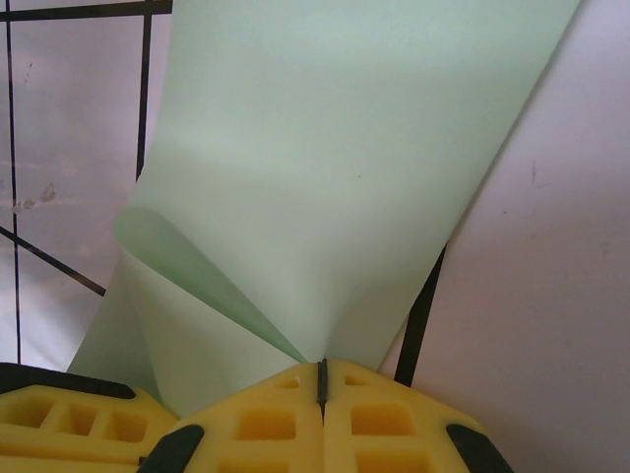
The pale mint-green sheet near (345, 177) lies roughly 4.9 centimeters from the fingertips.
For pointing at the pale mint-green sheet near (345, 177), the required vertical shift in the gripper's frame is up.
